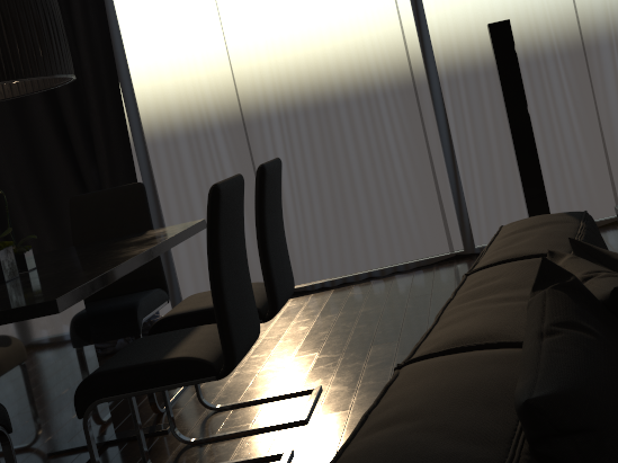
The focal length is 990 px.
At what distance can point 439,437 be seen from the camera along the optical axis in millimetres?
1243

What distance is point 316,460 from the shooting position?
10.9 feet

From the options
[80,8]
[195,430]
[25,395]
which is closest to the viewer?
[25,395]

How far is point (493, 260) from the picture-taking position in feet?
7.71

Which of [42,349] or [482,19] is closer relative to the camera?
[42,349]

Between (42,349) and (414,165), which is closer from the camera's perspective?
(42,349)

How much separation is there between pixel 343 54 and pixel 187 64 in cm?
98

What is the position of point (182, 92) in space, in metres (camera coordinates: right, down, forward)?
(-0.78, -0.87, 6.23)

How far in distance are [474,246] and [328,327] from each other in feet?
4.75

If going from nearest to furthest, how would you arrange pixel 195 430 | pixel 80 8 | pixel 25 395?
pixel 25 395 → pixel 195 430 → pixel 80 8

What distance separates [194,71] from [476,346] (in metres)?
4.81

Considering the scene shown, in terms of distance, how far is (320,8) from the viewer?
6.10 m

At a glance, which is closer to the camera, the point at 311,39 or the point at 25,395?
the point at 25,395

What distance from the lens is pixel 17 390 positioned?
11.4 feet

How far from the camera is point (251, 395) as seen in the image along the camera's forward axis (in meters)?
4.28

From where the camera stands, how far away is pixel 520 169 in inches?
126

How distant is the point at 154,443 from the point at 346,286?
251 centimetres

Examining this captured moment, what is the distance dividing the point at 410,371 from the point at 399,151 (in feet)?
15.2

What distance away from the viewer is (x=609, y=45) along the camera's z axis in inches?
236

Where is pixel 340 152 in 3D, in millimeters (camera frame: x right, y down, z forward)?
(200, -497, 6231)

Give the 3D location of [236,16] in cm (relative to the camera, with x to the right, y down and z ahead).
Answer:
(-45, -134, 616)

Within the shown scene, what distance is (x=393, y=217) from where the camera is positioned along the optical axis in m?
6.24

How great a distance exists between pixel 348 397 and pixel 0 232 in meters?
3.15
